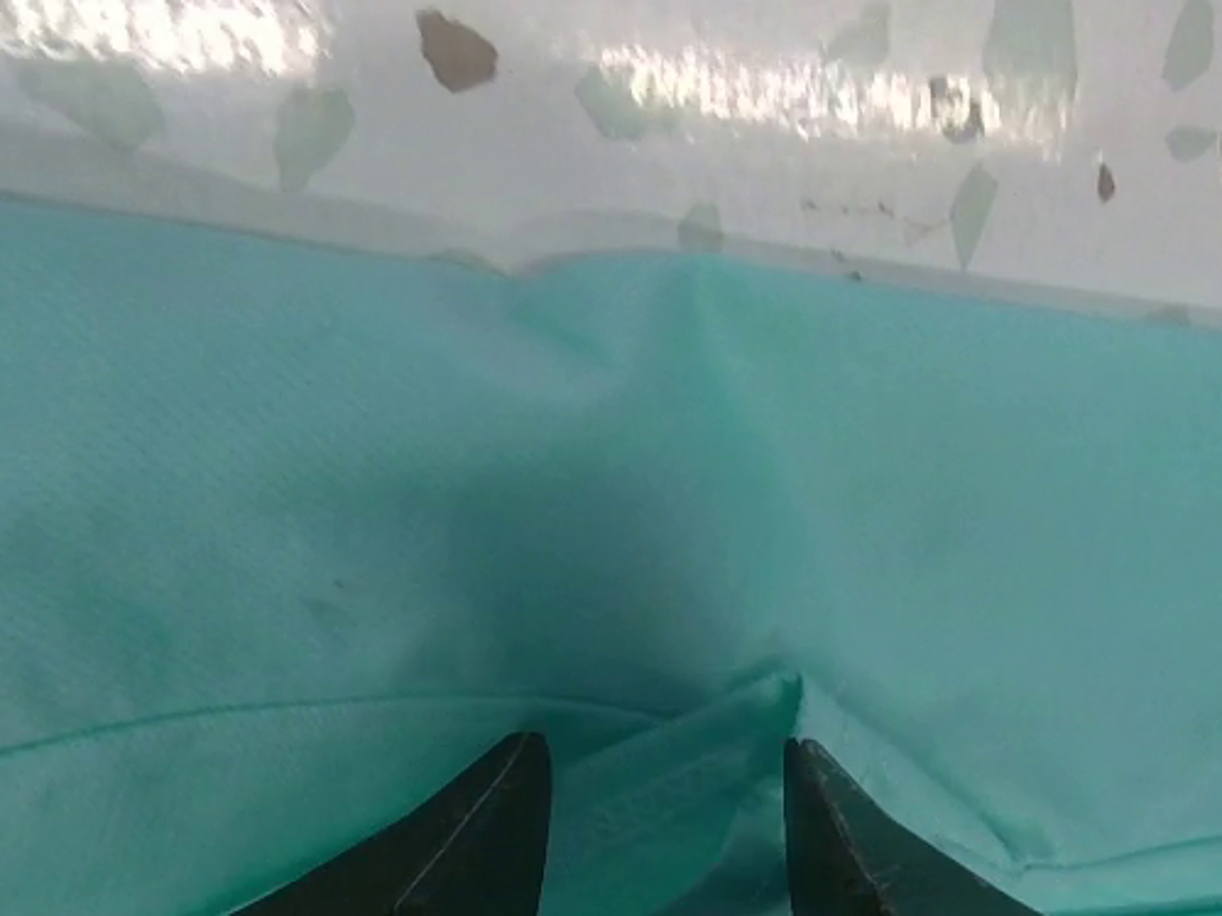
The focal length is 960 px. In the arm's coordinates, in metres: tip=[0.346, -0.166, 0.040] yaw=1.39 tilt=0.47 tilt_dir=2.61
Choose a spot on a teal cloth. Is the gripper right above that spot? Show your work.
Teal cloth: at (290, 525)
Spot straight below the gripper: (657, 728)
Offset right in the image: about -0.048 m
Offset up in the image: about 0.041 m
Image right, in the arm's axes = (cos(yaw), sin(yaw)) = (cos(1.39), sin(1.39)) = (0.180, 0.984)
Image up, in the arm's axes = (-sin(yaw), cos(yaw)) = (-0.984, 0.180)
Move = offset right * image right + offset up * image up = -0.048 * (0.180, 0.984) + 0.041 * (-0.984, 0.180) = (-0.049, -0.040) m
Target = tip + move = (0.346, -0.166) + (-0.049, -0.040) = (0.297, -0.206) m
Length of the move = sqrt((-0.049)^2 + (-0.040)^2) = 0.063 m
Lined up (within 0.02 m)? 0.063 >= 0.02, so no
